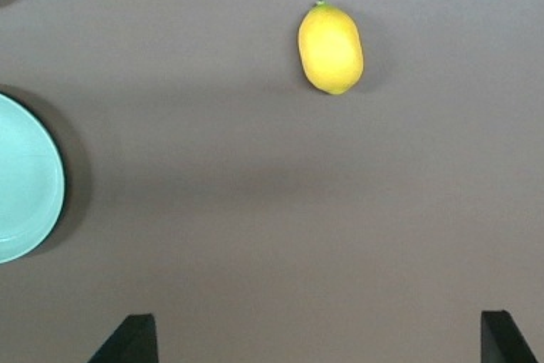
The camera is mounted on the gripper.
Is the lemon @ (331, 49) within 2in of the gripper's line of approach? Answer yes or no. No.
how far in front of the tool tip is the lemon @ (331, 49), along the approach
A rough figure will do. 36cm.
